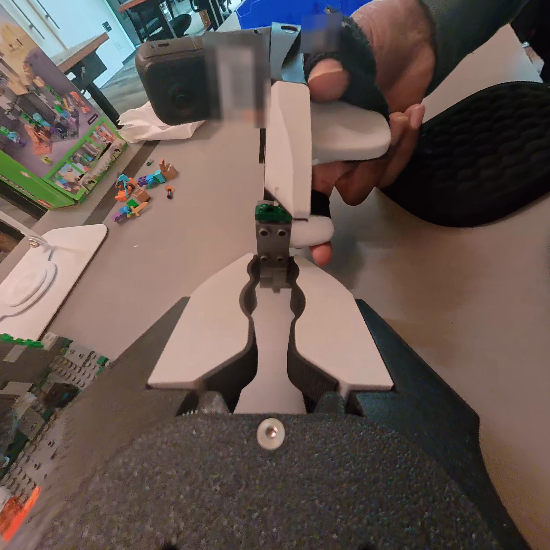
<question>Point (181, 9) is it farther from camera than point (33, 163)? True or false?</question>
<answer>True.</answer>
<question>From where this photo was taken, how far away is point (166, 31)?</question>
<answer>240.8 cm.</answer>
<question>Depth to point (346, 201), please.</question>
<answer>18.3 cm.</answer>
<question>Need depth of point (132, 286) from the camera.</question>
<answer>27.5 cm.</answer>
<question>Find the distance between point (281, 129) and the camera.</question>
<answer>8.6 cm.</answer>
